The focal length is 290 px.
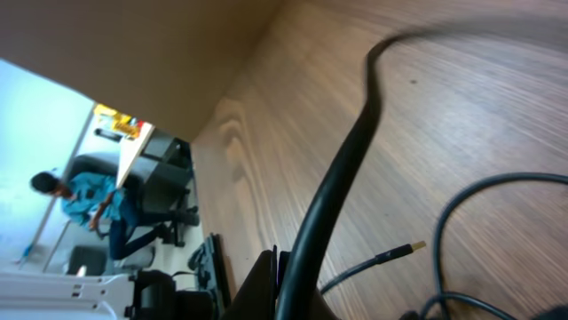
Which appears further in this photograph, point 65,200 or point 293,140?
point 65,200

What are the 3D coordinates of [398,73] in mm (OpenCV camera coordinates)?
(153, -113, 376)

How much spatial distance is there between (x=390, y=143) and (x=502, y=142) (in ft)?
0.375

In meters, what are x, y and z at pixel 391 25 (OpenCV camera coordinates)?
(0.159, -0.192, 0.410)

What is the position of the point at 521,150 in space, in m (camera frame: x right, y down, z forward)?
(0.209, -0.008, 0.247)

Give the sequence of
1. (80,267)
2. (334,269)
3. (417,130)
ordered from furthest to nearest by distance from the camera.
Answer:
(80,267)
(334,269)
(417,130)

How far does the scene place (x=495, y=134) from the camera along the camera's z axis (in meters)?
0.266

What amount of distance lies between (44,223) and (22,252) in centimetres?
45.3

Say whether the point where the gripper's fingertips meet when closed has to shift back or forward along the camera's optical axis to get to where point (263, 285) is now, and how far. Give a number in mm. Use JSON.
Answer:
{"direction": "back", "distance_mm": 26}

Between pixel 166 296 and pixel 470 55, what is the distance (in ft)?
1.638

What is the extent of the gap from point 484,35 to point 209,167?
0.607 metres

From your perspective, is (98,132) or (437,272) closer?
(437,272)

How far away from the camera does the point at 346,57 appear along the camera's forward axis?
0.464 metres

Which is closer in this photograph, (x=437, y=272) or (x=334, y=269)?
(x=437, y=272)

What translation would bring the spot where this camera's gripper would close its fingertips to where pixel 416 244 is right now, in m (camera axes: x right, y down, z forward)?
(0.137, 0.051, 0.193)

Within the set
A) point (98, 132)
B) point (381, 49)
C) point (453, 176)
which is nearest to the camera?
point (453, 176)

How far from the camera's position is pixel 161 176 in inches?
102.91

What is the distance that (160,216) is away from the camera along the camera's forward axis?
2.485m

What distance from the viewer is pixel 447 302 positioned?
9.93 inches

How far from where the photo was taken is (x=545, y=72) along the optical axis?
25.3 centimetres

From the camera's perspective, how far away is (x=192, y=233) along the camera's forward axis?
2.394 meters

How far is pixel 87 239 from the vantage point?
2.892m

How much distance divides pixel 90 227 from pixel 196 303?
261.8 cm

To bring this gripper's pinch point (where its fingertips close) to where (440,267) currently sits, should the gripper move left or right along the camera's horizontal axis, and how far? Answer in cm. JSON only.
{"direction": "right", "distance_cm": 14.8}

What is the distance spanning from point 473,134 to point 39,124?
9.480 feet

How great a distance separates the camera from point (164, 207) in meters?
2.639

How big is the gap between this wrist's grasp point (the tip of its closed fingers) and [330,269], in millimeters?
288
